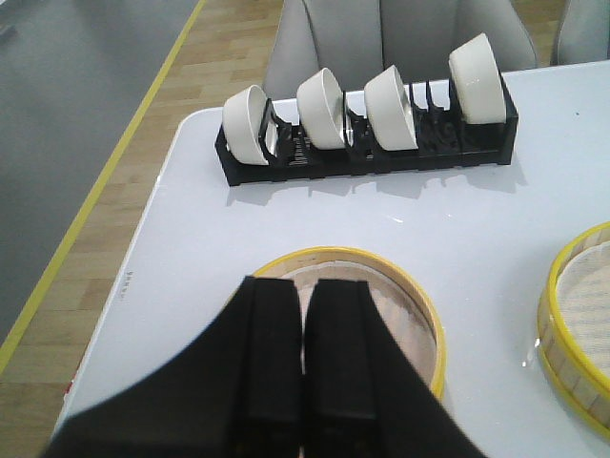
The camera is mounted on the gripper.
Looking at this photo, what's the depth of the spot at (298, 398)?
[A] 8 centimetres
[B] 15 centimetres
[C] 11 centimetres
A
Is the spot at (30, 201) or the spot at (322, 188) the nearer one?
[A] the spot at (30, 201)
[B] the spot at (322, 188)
B
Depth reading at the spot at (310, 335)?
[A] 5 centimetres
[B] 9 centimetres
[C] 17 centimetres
B
